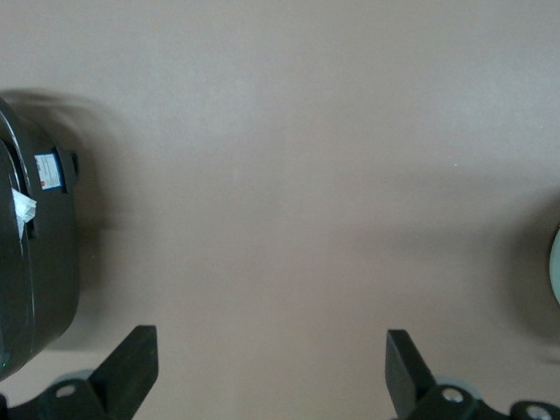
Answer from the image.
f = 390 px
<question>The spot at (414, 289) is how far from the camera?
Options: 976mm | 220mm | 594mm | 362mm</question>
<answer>594mm</answer>
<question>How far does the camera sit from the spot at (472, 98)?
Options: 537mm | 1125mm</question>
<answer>537mm</answer>
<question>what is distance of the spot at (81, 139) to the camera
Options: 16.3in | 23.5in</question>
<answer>23.5in</answer>
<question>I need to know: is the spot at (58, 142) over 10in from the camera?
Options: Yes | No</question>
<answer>Yes</answer>
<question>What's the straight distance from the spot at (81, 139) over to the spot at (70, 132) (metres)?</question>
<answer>0.019m</answer>
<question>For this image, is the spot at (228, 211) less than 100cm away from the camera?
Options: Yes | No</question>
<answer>Yes</answer>
